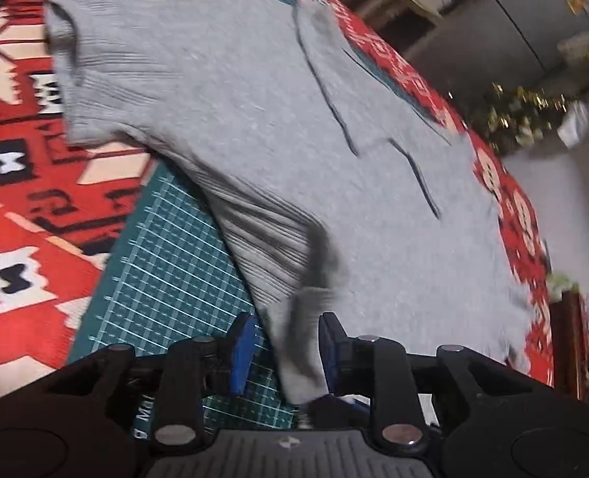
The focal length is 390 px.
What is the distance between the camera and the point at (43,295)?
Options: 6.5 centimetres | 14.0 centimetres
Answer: 14.0 centimetres
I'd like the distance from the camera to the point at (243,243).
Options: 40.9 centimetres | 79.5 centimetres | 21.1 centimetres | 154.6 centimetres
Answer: 21.1 centimetres
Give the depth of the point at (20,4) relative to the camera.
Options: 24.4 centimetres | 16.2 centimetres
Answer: 16.2 centimetres
